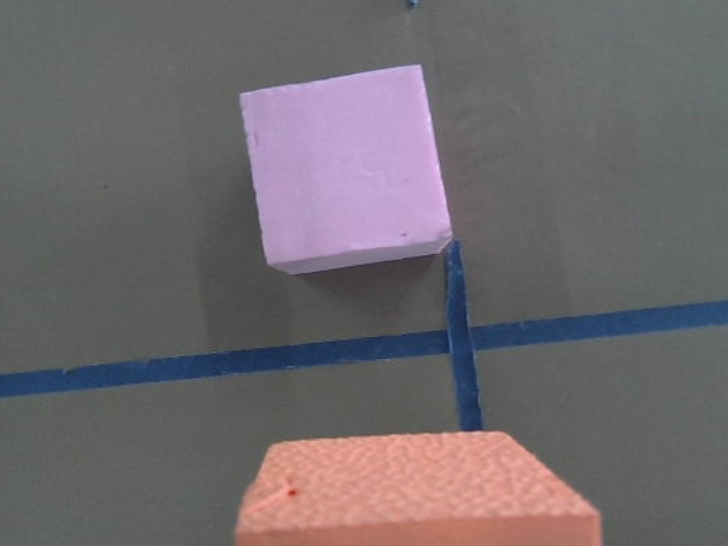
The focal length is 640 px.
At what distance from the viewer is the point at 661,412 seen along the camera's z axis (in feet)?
0.85

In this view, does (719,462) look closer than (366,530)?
No

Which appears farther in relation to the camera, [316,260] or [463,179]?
[463,179]

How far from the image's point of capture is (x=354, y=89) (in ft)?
0.70

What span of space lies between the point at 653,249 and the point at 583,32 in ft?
0.32

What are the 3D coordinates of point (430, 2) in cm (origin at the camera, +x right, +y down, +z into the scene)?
(2.9, -11.8, 27.5)

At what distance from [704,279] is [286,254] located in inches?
6.86

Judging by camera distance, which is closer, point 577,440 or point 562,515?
point 562,515

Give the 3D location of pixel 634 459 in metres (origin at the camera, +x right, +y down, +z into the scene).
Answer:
(0.109, 0.075, 0.259)

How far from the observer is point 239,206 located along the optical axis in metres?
0.27

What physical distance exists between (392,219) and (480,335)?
0.08 meters

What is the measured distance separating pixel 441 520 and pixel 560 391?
180 mm

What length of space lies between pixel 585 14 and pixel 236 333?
20.2 centimetres

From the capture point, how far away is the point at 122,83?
276 millimetres

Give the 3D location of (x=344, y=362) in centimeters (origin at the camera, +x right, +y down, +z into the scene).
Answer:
(-0.8, 3.7, 26.5)

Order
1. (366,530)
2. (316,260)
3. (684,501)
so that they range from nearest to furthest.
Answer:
(366,530) < (316,260) < (684,501)

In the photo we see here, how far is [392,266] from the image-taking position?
0.27m

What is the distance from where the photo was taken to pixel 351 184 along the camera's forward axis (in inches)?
8.30

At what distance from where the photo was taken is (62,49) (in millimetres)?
278

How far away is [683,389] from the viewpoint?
26.0 centimetres

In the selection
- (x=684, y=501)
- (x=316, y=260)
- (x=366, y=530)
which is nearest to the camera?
(x=366, y=530)

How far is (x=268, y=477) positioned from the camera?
114 mm

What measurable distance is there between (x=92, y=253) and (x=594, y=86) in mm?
226
